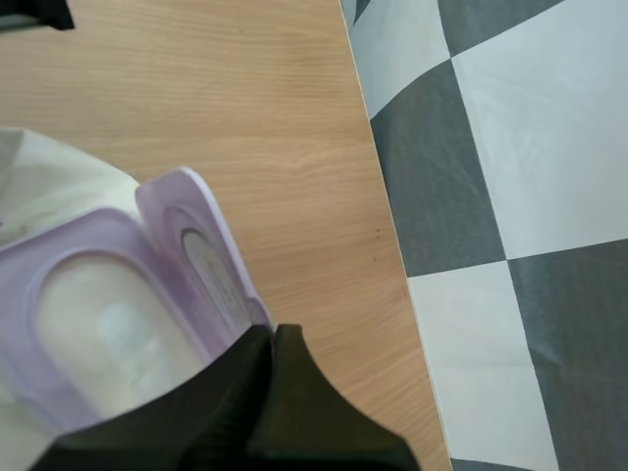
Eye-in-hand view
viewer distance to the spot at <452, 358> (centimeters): 31.9
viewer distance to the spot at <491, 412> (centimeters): 30.2
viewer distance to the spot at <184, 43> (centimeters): 23.4
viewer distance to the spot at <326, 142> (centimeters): 28.1
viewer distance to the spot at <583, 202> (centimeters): 23.9
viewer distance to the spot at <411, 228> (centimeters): 32.4
